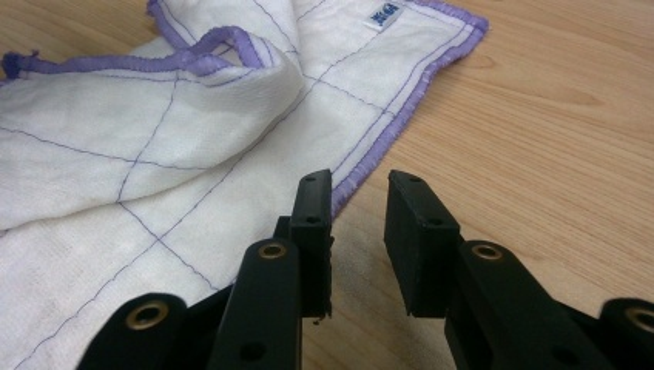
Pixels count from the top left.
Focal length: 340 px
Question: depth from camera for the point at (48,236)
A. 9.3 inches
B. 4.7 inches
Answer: B. 4.7 inches

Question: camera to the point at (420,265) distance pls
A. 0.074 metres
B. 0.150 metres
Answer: A. 0.074 metres

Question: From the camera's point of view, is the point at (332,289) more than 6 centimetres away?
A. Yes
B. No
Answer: A. Yes

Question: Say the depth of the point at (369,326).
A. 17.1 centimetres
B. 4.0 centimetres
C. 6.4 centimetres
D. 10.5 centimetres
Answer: D. 10.5 centimetres

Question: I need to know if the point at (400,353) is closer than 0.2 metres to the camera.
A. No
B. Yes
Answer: B. Yes

